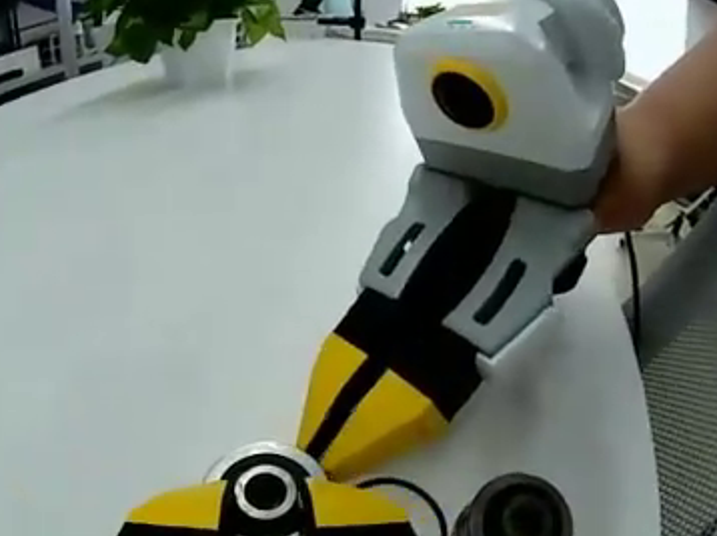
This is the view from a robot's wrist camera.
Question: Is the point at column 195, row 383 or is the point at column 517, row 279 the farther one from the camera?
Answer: The point at column 195, row 383.

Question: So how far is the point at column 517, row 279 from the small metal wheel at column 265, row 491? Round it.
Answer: About 11cm.

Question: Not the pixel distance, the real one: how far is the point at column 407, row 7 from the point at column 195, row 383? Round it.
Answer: About 550cm.

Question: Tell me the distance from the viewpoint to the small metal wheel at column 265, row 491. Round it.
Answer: About 12cm.

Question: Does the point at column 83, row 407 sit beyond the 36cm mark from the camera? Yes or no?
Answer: No.

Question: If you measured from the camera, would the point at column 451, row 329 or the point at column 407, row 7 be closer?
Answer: The point at column 451, row 329.

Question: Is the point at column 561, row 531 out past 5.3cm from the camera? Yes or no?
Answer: Yes.

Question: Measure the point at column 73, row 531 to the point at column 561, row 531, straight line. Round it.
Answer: About 17cm.

